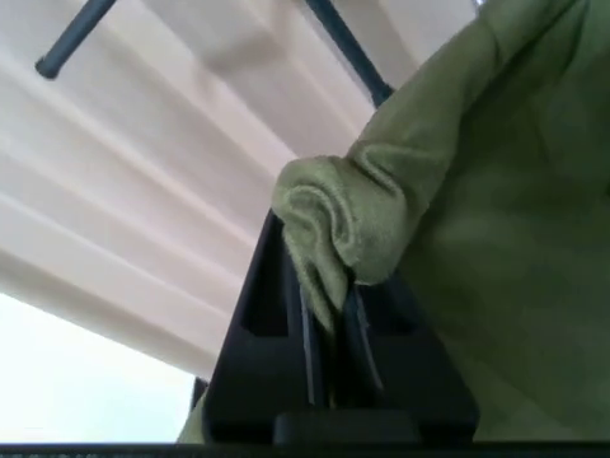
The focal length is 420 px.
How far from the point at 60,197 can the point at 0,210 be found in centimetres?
16.9

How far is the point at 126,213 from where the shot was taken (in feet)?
3.137

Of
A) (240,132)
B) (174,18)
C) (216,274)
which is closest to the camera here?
(174,18)

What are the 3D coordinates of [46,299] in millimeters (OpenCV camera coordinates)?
(-790, 215, 1221)

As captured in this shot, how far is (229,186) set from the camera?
920 mm

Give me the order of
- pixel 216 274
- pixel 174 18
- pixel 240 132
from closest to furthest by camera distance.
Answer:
pixel 174 18, pixel 240 132, pixel 216 274

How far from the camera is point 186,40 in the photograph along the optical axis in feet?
2.104

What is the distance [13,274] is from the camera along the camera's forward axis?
1117 mm

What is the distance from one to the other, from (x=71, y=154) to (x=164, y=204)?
21.6 cm

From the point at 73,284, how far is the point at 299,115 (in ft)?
2.798

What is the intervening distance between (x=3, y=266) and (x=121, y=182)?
51.5cm

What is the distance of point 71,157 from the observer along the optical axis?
0.828 meters

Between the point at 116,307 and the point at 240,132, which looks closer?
the point at 240,132

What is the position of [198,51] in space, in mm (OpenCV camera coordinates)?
(-171, -285, 658)

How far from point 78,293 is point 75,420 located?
379 millimetres

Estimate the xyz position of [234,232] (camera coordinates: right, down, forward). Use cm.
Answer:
(-17.8, 0.7, 103.1)

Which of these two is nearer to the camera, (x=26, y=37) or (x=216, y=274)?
(x=26, y=37)

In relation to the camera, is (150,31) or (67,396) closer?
(150,31)

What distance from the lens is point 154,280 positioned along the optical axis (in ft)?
3.851

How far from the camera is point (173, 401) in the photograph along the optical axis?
1455 millimetres

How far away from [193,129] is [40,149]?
1.051 ft

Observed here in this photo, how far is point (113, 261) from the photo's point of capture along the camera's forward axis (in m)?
1.093

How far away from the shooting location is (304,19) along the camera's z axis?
624 mm
